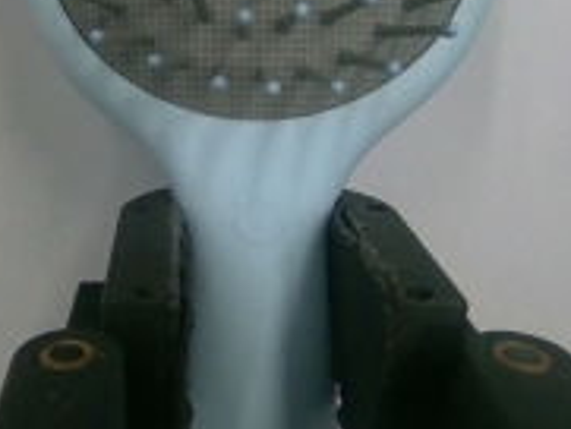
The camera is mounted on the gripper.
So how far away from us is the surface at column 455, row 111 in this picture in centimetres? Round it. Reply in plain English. The estimated depth of the surface at column 455, row 111 from the camera is 14 centimeters.
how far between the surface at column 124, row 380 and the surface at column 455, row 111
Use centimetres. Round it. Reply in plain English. A straight line from the surface at column 124, row 380 to the surface at column 455, row 111 would be 10 centimeters long.
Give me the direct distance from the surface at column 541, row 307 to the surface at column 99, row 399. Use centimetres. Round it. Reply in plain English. As the crow flies, the surface at column 541, row 307 to the surface at column 99, row 399 is 10 centimeters.
